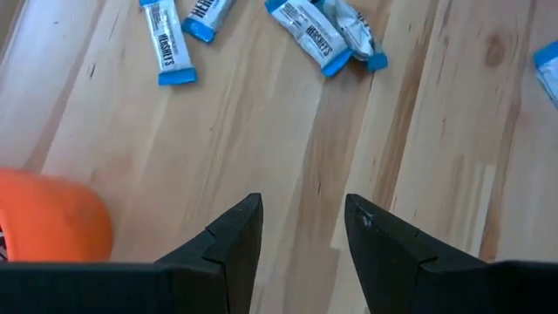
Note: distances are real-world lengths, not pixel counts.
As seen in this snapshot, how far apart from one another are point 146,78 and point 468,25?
1.038ft

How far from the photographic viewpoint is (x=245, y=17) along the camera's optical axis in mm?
270

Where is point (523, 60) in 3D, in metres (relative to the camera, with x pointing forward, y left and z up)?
(0.274, -0.238, 0.097)

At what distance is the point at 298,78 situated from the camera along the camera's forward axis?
0.266 meters

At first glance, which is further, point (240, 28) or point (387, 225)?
point (240, 28)

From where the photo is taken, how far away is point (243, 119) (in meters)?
0.261

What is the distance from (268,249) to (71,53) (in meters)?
0.258

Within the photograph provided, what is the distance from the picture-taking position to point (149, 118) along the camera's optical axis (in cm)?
25.8

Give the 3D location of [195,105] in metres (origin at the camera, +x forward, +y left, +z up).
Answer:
(0.261, 0.079, 0.050)

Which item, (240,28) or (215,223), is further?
(240,28)

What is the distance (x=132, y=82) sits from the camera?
0.261m

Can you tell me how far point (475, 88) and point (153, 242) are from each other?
0.334 m

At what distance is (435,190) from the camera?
259mm

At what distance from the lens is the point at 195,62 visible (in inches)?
10.41

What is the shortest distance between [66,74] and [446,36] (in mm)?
365

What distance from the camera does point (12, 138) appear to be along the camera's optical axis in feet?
0.829

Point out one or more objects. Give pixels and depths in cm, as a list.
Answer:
- orange cup [52, 217]: 17.0 cm

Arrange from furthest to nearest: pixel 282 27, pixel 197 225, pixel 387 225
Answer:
pixel 282 27 > pixel 197 225 > pixel 387 225
